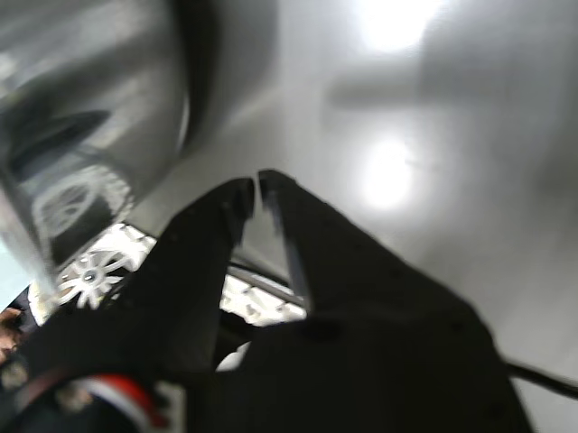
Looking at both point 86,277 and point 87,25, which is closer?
point 87,25

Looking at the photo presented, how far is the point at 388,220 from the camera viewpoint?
0.157 metres

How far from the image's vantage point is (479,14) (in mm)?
84

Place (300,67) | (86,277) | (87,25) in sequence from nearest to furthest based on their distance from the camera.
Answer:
(87,25) → (300,67) → (86,277)

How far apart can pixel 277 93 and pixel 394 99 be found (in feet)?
0.155

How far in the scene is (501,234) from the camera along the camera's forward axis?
12.7 centimetres

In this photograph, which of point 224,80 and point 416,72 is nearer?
point 416,72

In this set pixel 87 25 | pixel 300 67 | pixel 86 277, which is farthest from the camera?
pixel 86 277

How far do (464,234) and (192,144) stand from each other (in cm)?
13.8

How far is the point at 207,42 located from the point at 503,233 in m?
0.140

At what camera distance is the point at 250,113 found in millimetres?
161

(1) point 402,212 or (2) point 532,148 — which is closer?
(2) point 532,148

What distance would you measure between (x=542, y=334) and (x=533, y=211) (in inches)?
2.83

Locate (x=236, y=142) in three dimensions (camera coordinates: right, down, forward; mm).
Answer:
(-20, -35, 178)

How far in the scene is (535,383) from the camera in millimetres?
157

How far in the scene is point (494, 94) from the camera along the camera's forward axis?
98 mm

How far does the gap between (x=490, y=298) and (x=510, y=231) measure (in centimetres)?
4.0

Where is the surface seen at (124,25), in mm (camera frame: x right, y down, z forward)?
(-52, -65, 109)

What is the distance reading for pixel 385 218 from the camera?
158 millimetres

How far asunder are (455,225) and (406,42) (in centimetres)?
7.2

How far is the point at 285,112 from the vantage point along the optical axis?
151mm

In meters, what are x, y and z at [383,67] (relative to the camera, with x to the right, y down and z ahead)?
(0.033, -0.049, 0.115)

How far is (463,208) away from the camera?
0.132 metres
